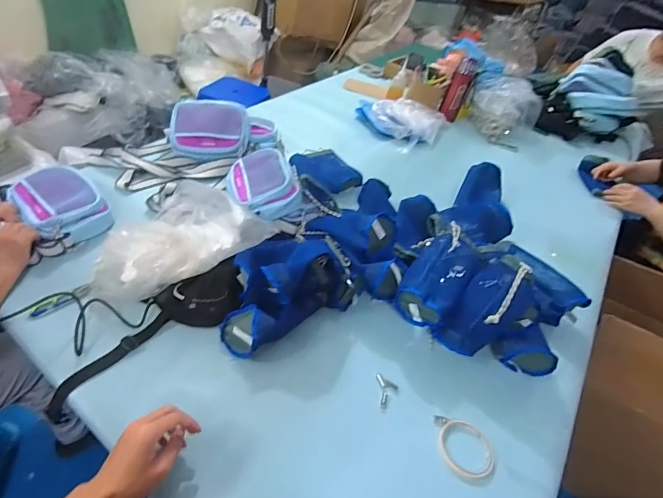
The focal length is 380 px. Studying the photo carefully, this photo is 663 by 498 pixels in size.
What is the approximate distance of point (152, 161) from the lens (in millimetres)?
1049

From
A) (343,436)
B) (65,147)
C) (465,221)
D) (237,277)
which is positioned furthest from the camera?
(65,147)

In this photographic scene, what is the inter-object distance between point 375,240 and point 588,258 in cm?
77.6

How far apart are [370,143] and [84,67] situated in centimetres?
141.9

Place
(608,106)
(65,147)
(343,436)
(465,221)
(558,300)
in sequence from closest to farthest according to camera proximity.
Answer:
(343,436)
(558,300)
(465,221)
(65,147)
(608,106)

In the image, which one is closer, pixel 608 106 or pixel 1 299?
pixel 1 299

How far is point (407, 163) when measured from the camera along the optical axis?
133.9 cm

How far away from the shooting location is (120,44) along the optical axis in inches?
82.44

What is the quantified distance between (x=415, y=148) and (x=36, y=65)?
5.559 feet

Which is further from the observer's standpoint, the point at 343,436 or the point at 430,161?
the point at 430,161

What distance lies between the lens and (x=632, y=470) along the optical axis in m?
1.327

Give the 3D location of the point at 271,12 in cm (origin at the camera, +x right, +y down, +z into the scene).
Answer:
(-34.2, -131.2, 210.2)

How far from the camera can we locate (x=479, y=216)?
43.16 inches

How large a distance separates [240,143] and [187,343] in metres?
0.624

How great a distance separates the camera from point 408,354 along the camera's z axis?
30.74 inches

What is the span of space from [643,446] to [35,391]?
1731 millimetres

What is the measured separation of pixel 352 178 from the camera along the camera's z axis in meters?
1.131

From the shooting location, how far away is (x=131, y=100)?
1.910 m

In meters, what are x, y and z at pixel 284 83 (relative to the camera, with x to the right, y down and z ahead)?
(-0.305, -1.035, 2.381)

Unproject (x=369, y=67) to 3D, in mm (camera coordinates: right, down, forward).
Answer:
(175, -884, 1899)

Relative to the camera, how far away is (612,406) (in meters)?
1.403

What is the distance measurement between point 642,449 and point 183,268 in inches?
59.30
